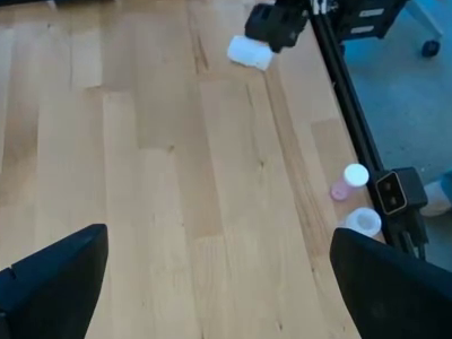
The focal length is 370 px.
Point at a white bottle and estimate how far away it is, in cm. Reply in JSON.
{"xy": [250, 51], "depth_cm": 53.8}
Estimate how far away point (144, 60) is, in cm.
55.5
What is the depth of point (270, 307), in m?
0.412
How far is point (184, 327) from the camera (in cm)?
40.7
